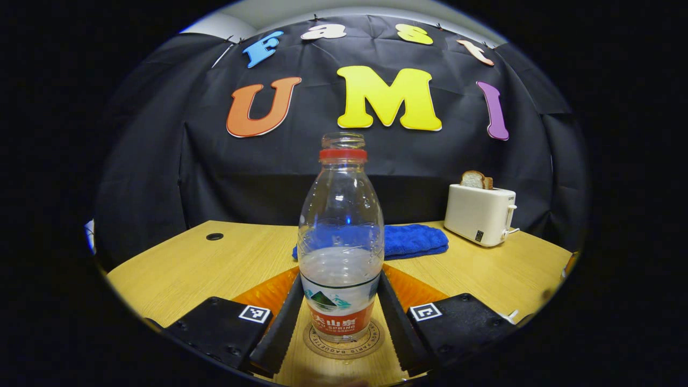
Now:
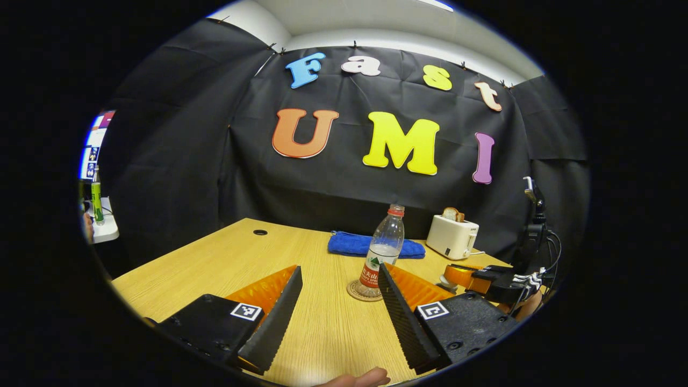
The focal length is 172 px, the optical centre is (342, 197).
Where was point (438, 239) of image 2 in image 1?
[462, 219]
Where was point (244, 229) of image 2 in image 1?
[196, 235]
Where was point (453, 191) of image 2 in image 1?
[467, 150]
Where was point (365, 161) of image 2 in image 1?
[341, 123]
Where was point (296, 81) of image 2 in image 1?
[253, 61]
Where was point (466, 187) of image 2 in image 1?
[480, 146]
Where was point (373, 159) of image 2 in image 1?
[351, 119]
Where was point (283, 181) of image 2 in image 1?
[241, 167]
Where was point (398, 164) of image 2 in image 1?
[387, 121]
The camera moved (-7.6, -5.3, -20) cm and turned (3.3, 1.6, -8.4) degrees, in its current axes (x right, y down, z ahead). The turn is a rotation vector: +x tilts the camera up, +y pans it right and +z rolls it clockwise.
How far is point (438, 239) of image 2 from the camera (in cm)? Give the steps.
In image 1: (462, 219)
Lens distortion: too large to triangulate
Estimated depth ≈ 57.9 cm
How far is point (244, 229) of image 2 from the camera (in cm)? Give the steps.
In image 1: (196, 235)
Lens distortion: too large to triangulate
Estimated depth ≈ 54.4 cm
